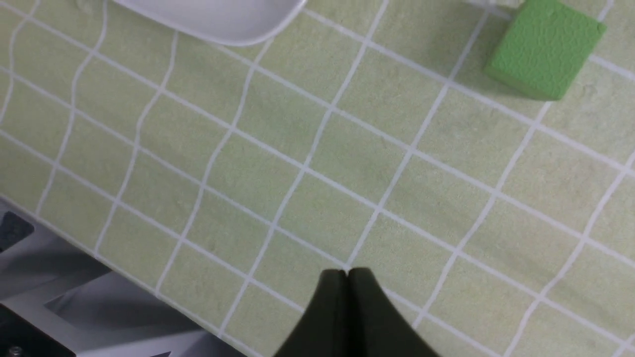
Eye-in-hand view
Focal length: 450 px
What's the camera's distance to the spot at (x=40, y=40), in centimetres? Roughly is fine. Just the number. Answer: 28
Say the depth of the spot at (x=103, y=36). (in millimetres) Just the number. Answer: 272
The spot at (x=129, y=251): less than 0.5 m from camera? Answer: yes
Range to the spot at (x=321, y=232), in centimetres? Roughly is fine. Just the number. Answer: 26
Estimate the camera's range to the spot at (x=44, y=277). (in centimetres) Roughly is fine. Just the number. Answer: 43
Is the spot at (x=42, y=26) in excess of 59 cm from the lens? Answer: no
